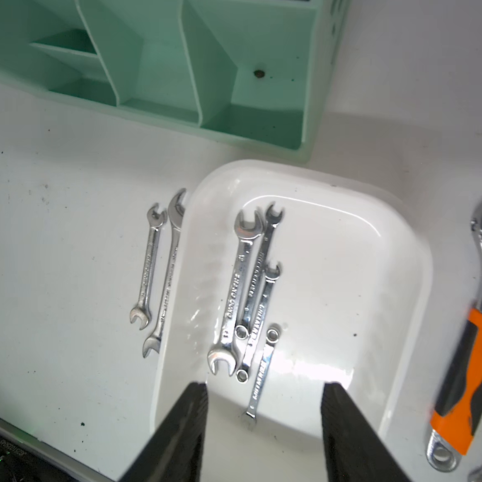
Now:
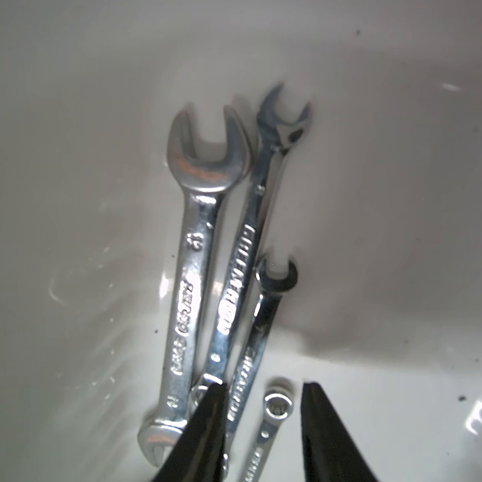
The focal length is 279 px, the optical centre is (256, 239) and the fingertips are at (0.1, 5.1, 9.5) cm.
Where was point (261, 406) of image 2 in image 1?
[265, 337]
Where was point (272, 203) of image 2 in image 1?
[270, 244]
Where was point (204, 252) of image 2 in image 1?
[244, 263]
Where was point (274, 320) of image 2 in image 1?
[271, 295]
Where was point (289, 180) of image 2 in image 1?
[276, 236]
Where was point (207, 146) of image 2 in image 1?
[248, 223]
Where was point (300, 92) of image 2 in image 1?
[279, 206]
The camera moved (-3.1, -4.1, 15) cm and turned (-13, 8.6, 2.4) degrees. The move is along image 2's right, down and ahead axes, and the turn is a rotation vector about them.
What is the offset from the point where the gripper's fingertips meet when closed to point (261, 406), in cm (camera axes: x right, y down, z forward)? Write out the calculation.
Match in image 1: (265, 337)
Lens distortion: small
With the camera's turn undone = (265, 337) rotated by (13, -8.6, -2.4) degrees = (226, 271)
Parallax in y = 271 − 406 = -135 px
Pixels from centre = 271 − 239 = 32 px
Depth = (focal length × move down − pixels from centre × move ahead) ÷ parallax = (279 × (-4.1) − 32 × 15) ÷ (-135) = (-1143.9 − 480) ÷ (-135) = -1623.9 ÷ (-135) = 12.0 cm
Right of the camera ≈ 0.2 cm
Down from the camera ≈ 6.7 cm
From the fingertips = (right, down, depth) − fingertips = (0.2, 6.7, 12.0) − (0.1, 5.1, 9.5) = (0.1, 1.6, 2.5) cm
Between the fingers? no
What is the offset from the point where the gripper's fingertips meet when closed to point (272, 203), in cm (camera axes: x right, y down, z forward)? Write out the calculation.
Match in image 1: (270, 244)
Lens distortion: small
With the camera's turn undone = (270, 244) rotated by (13, -8.6, -2.4) degrees = (227, 180)
Parallax in x = 227 − 272 = -45 px
Pixels from centre = 227 − 256 = -29 px
Depth = (focal length × move right − pixels from centre × move ahead) ÷ parallax = (279 × (-3.1) − (-29) × 15) ÷ (-45) = (-864.9 − (-435)) ÷ (-45) = -429.9 ÷ (-45) = 9.6 cm
Right of the camera = (x − centre x) × depth ÷ focal length = (272 − 256) × 9.6 ÷ 279 = 0.6 cm
Down from the camera = (y − centre y) × depth ÷ focal length = (203 − 239) × 9.6 ÷ 279 = -1.2 cm
From the fingertips = (right, down, depth) − fingertips = (0.6, -1.2, 9.6) − (0.1, 5.1, 9.5) = (0.5, -6.3, 0.1) cm
Between the fingers? no
